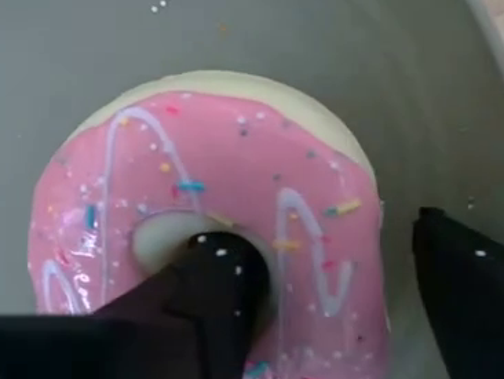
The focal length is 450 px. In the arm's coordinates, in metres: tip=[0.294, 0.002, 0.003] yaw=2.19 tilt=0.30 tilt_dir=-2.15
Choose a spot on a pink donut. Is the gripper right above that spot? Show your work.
Pink donut: pixel (212, 229)
Spot straight below the gripper: (338, 222)
Offset right in the picture ≈ -0.022 m
Offset up in the picture ≈ 0.005 m
Picture right, in the arm's axes = (cos(yaw), sin(yaw)) = (cos(2.19), sin(2.19)) = (-0.580, 0.814)
Picture up, in the arm's axes = (-sin(yaw), cos(yaw)) = (-0.814, -0.580)
Move = offset right × picture right + offset up × picture up = -0.022 × (-0.580, 0.814) + 0.005 × (-0.814, -0.580) = (0.009, -0.021) m
Goal = tip + move = (0.294, 0.002) + (0.009, -0.021) = (0.303, -0.019) m
Length of the move = √(0.009² + (-0.021)²) = 0.023 m
Lined up (within 0.02 m)? 0.023 ≥ 0.02, so no
